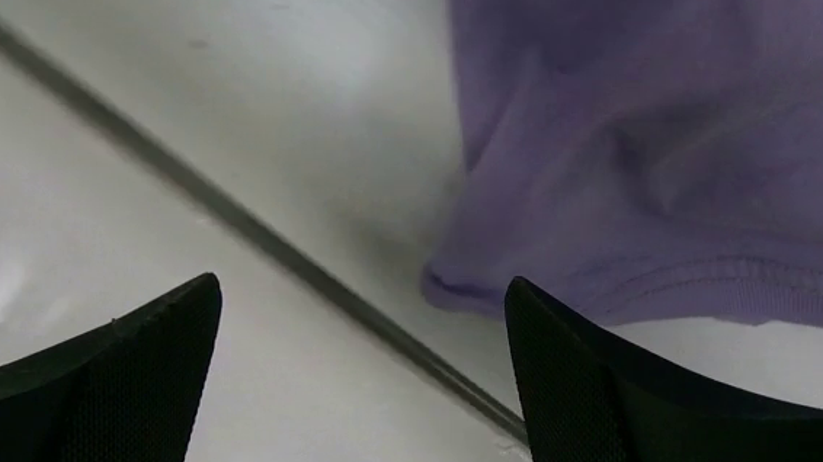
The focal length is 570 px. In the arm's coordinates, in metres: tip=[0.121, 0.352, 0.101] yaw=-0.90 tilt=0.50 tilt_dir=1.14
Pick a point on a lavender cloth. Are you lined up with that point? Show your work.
Lavender cloth: pixel (643, 15)
Going straight down, the gripper lands at: (420, 179)
Error right in the picture ≈ 0.070 m
Error up in the picture ≈ 0.063 m
Picture right, in the arm's axes = (cos(yaw), sin(yaw)) = (cos(-0.90), sin(-0.90)) = (0.622, -0.783)
Picture up, in the arm's axes = (-sin(yaw), cos(yaw)) = (0.783, 0.622)
Move = error right × picture right + error up × picture up = 0.070 × (0.622, -0.783) + 0.063 × (0.783, 0.622) = (0.093, -0.016) m
Target = tip + move = (0.121, 0.352) + (0.093, -0.016) = (0.214, 0.336) m
Length of the move = √(0.093² + (-0.016)²) = 0.094 m
Lined up (within 0.02 m)? 0.094 ≥ 0.02, so no
